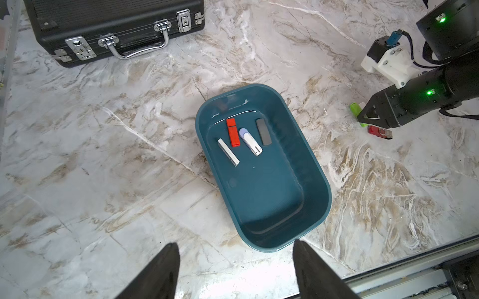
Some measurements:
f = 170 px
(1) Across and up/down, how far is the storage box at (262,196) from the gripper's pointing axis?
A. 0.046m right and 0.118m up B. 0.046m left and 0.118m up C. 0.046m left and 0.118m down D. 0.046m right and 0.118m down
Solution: D.
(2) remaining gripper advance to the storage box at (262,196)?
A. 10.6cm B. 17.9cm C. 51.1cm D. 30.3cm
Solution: B.
